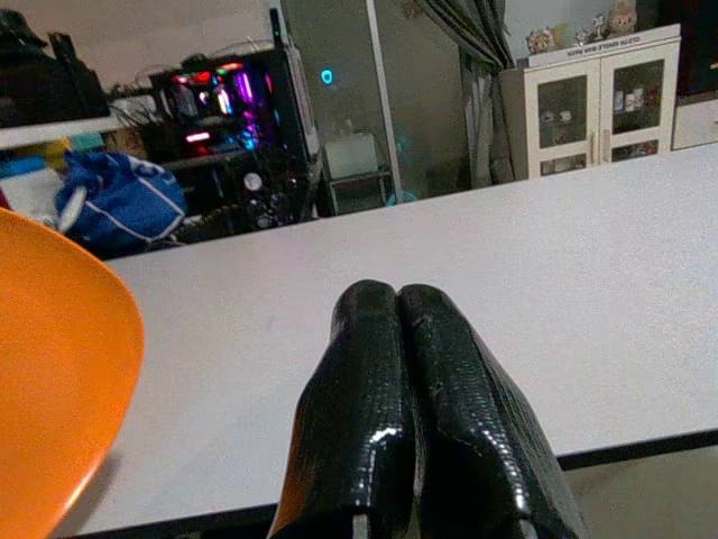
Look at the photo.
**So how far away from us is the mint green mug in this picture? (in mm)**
can't see any mint green mug

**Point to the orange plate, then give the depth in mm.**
<56, 372>, 314 mm

